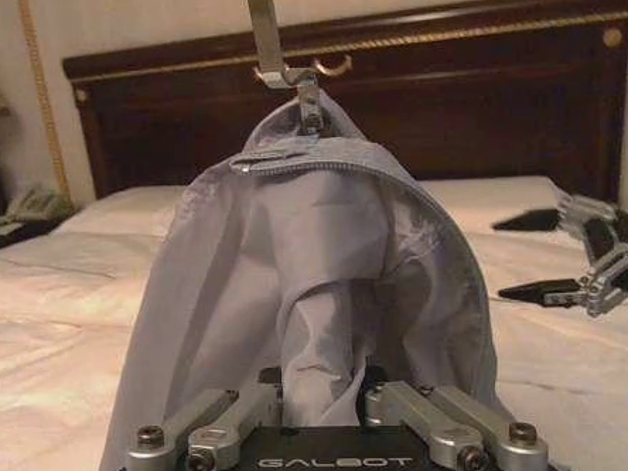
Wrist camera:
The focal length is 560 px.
[request] Checking: how far is the spot at (376, 48) from my camera right now? Give it in meters. No need to be exact.
[reply] 1.8 m
[request] Distance of the spot at (78, 396) from the lens? Give it in meters. No need to be exact.
[reply] 0.8 m
[request] What's the range from the camera to the spot at (509, 160)? Give it in meters. No need to be exact.
[reply] 1.8 m
[request] distance camera the spot at (529, 260)
Give it in meters. No need to be exact.
[reply] 1.1 m
[request] What's the z-distance of the spot at (463, 28) from the camera? Give it in meters. No need to be exact.
[reply] 1.7 m
[request] The spot at (20, 112) to the spot at (596, 105), how far? Give it in meters. No need to be exact.
[reply] 2.2 m
